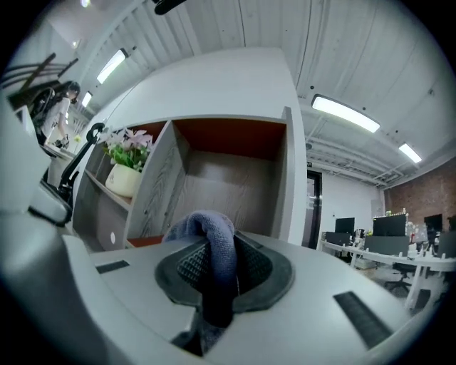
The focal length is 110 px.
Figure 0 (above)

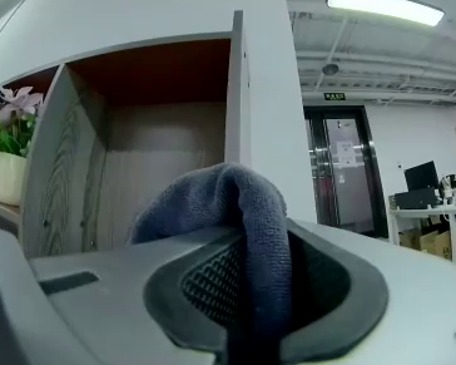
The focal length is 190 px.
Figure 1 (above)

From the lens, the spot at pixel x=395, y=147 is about 241.4 cm away.
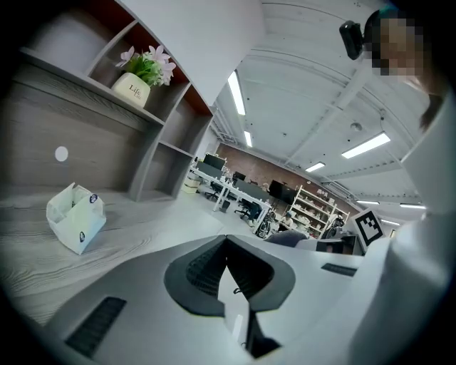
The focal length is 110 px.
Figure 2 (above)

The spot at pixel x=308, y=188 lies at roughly 421.4 cm from the camera.
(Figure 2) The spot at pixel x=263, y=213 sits 233.2 cm from the camera.
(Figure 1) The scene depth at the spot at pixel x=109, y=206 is 31.0 cm.
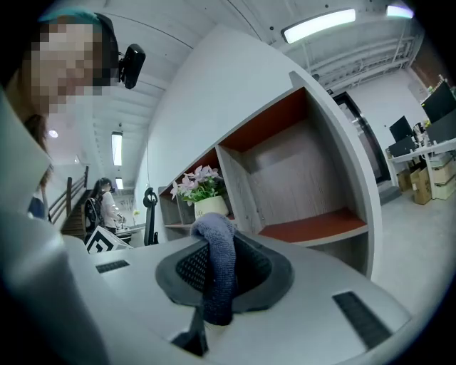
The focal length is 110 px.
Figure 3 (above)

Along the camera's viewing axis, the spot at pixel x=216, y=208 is 34.5 cm out.
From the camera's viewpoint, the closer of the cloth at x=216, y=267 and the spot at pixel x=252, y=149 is the cloth at x=216, y=267.
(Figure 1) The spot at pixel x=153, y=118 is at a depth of 31.4 cm.
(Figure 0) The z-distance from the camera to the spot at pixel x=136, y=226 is 16.9 cm.
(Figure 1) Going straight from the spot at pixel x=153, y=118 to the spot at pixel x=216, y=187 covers 26.5 cm.
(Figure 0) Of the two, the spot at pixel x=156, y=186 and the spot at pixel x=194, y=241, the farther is the spot at pixel x=156, y=186.
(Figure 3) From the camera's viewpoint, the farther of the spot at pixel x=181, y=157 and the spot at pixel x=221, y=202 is the spot at pixel x=181, y=157.
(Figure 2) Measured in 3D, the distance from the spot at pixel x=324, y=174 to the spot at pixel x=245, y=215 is 405.8 cm.
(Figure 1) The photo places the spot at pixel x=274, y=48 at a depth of 29.4 cm.
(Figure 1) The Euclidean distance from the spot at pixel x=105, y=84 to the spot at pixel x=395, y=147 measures 371.5 cm.
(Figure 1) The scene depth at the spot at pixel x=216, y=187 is 10.5 cm.
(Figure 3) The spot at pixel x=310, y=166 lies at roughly 25.1 cm from the camera.
